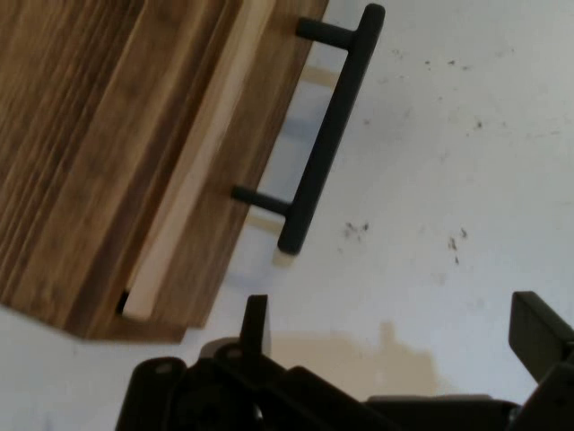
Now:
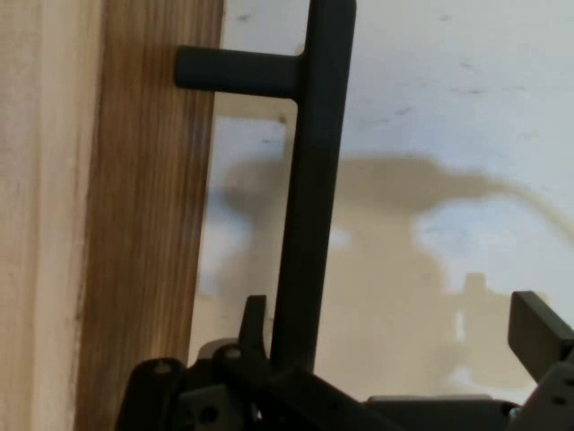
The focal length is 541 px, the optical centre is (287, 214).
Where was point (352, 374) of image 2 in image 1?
[501, 282]
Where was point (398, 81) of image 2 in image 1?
[556, 117]
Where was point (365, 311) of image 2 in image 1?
[516, 244]
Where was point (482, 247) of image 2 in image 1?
out of view
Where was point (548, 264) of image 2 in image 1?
out of view
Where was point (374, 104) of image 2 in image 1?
[540, 126]
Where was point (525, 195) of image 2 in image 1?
out of view
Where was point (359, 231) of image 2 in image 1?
[519, 196]
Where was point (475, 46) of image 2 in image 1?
out of view
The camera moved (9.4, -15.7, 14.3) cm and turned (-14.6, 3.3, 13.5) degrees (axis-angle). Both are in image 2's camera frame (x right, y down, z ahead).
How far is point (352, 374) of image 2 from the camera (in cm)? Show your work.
Match in image 1: (501, 282)
Lens distortion: small
Corrected for the turn = (501, 282) rotated by (14.6, -3.3, -13.5) degrees = (462, 97)
Parallax in y = 97 − 374 = -277 px
Pixels from centre = 97 − 214 = -117 px
Depth = (focal length × move down − pixels from centre × move ahead) ÷ parallax = (541 × (-15.7) − (-117) × 14.3) ÷ (-277) = (-8493.7 − (-1673.1)) ÷ (-277) = -6820.6 ÷ (-277) = 24.6 cm
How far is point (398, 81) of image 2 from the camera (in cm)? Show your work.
Match in image 1: (556, 117)
Lens distortion: small
Corrected for the turn = (556, 117) rotated by (14.6, -3.3, -13.5) degrees = (494, -93)
Parallax in y = -93 − 81 = -174 px
Pixels from centre = -93 − 214 = -307 px
Depth = (focal length × move down − pixels from centre × move ahead) ÷ parallax = (541 × (-15.7) − (-307) × 14.3) ÷ (-174) = (-8493.7 − (-4390.1)) ÷ (-174) = -4103.6 ÷ (-174) = 23.6 cm
